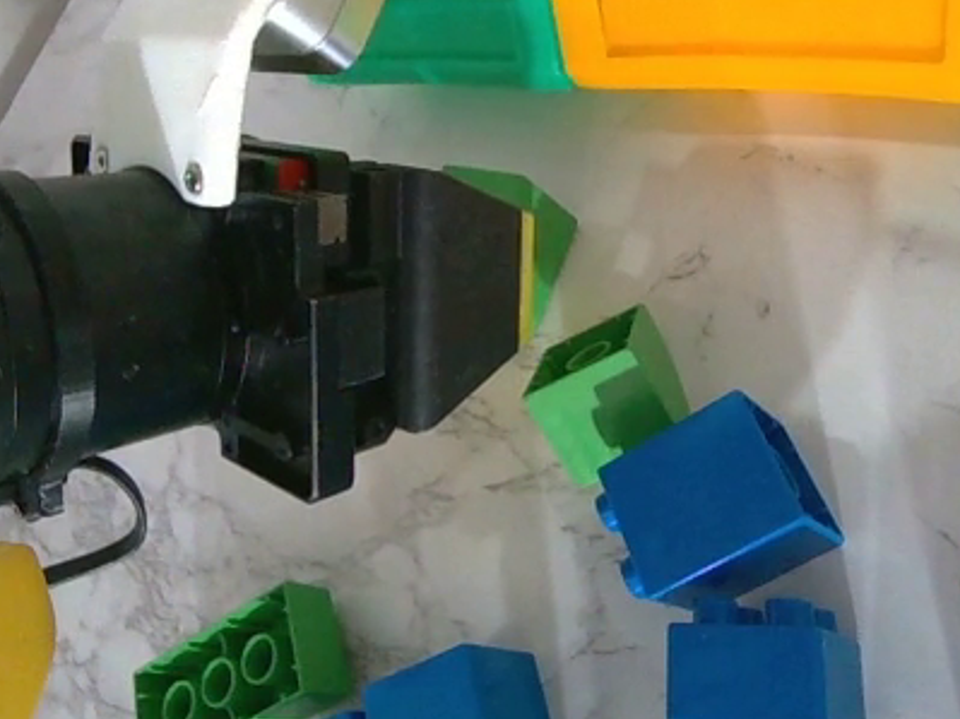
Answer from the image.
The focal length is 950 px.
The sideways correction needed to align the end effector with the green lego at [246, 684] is 7.5 cm left.
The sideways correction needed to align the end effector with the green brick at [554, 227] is 1.1 cm right.
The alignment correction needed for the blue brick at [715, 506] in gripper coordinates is 4.2 cm right and 6.4 cm down.
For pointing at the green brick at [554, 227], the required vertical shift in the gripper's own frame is down.
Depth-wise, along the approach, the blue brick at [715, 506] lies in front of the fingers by 8.9 cm.
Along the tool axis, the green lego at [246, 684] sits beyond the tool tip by 11.6 cm.
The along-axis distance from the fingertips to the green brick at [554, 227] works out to 18.6 cm.
